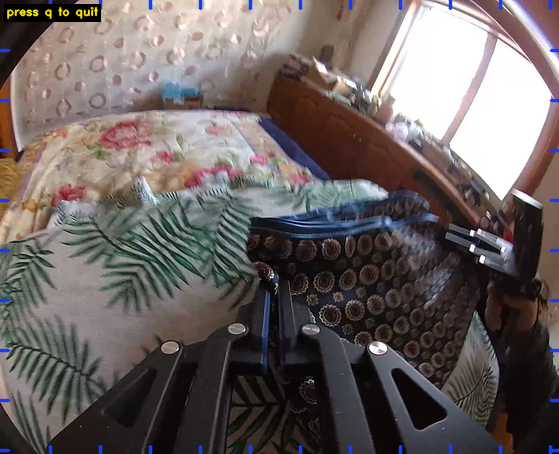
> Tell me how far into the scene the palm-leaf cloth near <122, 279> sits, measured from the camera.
12.6 cm.
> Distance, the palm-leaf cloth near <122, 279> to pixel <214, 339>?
10.7 cm.
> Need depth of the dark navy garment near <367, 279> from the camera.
14.2 cm.
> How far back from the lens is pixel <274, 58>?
141.4 cm.
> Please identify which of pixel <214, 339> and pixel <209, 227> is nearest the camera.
Pixel <214, 339>.
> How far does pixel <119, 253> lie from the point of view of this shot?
13.7 cm.
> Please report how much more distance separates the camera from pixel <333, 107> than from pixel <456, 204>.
46.4 cm.
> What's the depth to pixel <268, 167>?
78.4 cm.
